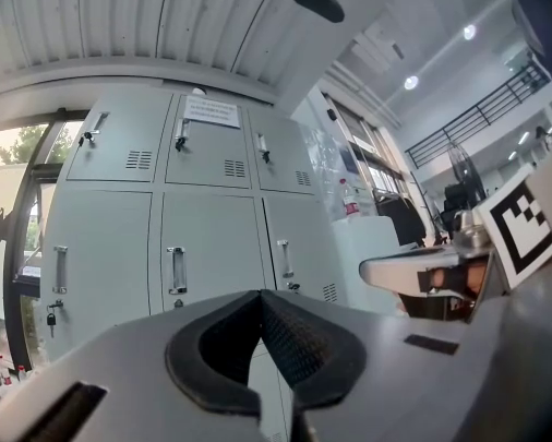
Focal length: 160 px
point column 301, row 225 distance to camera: 56.6 centimeters
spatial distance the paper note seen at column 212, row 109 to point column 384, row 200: 211.4 centimeters
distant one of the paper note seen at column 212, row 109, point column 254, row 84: point column 254, row 84
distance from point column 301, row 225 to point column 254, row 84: 157.4 centimeters
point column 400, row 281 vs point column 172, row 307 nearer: point column 400, row 281
